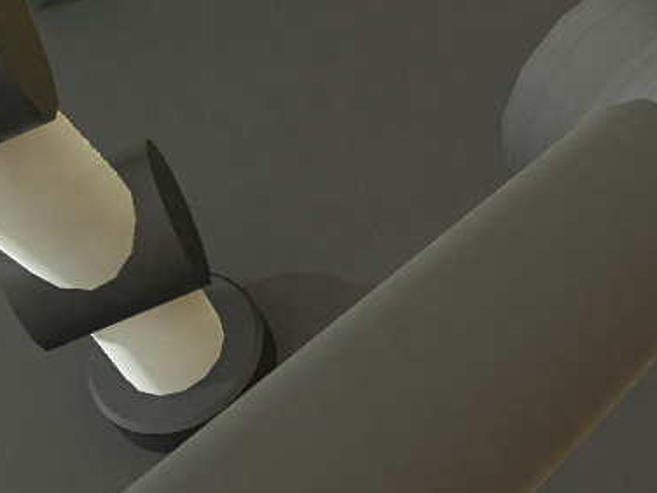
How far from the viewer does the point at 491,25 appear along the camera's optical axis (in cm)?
98.3

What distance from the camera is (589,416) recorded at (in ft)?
1.279

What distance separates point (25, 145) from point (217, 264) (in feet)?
1.163

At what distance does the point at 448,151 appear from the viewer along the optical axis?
0.927 meters

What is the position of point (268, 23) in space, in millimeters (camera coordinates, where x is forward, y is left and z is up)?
(1051, 47, 172)

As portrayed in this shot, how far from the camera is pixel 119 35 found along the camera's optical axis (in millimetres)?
1092

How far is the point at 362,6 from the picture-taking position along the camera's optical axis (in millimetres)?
1032

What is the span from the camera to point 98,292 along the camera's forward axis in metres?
0.730

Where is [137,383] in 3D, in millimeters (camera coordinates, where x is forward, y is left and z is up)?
(831, 117, -84)

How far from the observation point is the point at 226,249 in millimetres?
932

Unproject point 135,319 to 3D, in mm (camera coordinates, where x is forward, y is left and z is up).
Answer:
(768, 109, -41)

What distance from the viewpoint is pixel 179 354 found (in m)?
0.806

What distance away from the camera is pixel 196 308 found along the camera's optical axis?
2.647 feet
